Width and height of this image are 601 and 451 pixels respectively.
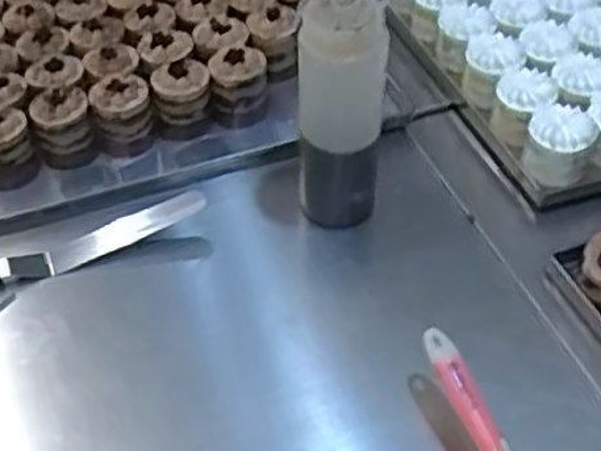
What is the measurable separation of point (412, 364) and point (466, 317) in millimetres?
66

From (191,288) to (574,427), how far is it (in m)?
0.325

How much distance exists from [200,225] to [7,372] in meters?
0.216

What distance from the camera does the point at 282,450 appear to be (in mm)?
654

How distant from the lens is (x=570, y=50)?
2.784ft

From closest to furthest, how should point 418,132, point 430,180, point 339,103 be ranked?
point 339,103
point 430,180
point 418,132

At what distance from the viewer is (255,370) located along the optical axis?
703mm

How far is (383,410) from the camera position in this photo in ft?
2.239

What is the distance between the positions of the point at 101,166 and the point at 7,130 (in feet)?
0.358

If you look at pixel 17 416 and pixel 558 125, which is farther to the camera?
pixel 558 125

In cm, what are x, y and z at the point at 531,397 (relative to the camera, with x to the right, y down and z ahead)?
(17.6, 13.2, 68.6)

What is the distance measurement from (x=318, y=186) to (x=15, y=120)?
297 mm

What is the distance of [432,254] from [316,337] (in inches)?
5.31

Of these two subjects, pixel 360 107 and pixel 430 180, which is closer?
pixel 360 107

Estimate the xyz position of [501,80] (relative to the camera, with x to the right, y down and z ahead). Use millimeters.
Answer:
(188, -136, 829)

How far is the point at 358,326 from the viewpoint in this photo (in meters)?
0.739

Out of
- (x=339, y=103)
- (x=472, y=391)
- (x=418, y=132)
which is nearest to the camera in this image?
(x=472, y=391)

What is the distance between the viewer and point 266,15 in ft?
2.962

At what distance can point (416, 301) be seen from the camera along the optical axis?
75.1cm

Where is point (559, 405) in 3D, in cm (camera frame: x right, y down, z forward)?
(19.5, 13.6, 68.0)

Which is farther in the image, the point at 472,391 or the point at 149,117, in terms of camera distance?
the point at 149,117

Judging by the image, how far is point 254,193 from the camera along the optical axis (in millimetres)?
834

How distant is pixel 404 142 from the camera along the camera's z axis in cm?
87.1
